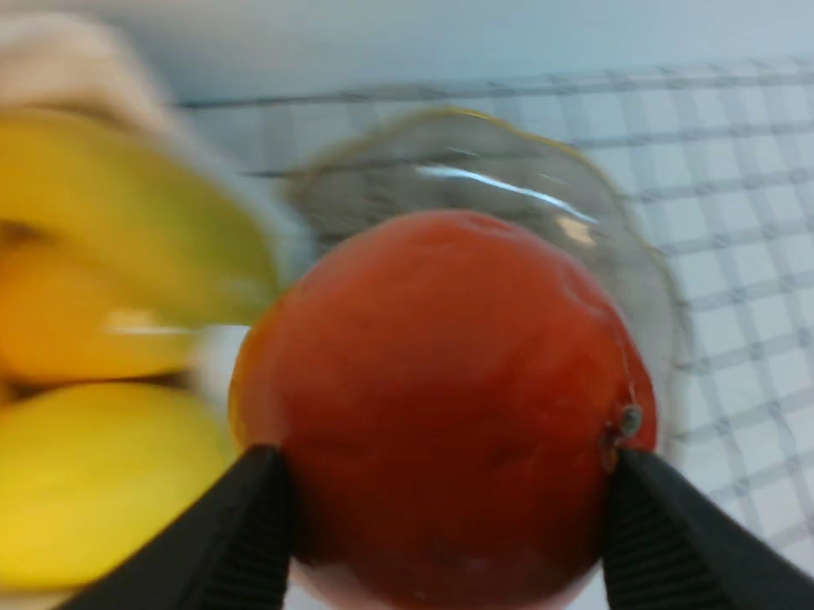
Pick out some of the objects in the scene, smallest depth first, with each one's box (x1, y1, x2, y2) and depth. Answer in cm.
1. orange fruit: [230, 211, 656, 609], 10.5 cm
2. clear glass bowl: [287, 108, 690, 458], 41.3 cm

